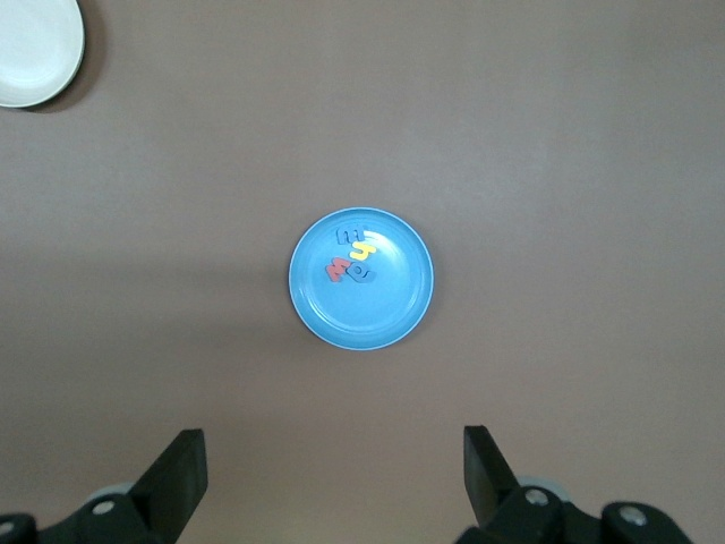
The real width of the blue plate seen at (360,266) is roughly 19.7 centimeters.
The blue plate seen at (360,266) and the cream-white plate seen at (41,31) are 53.4 centimeters apart.
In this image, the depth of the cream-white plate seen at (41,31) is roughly 58.5 centimeters.
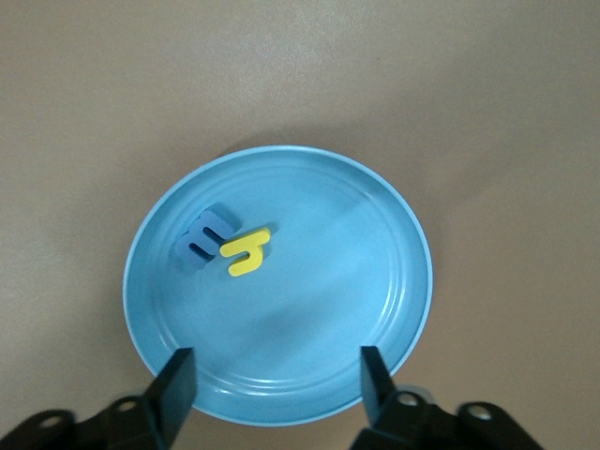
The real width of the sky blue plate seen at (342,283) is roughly 19.3 centimeters.
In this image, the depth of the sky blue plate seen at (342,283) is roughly 25.2 centimeters.
